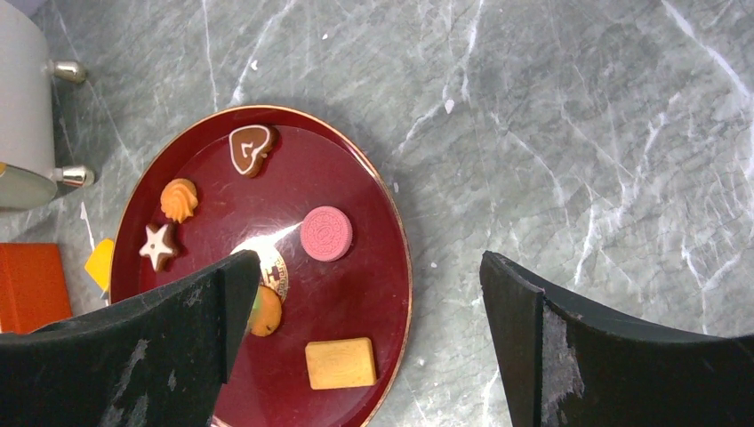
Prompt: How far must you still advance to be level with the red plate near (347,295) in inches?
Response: 2.6

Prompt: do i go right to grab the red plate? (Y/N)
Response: N

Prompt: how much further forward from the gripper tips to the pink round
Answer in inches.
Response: 4.3

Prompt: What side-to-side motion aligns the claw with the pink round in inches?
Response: left 1.6

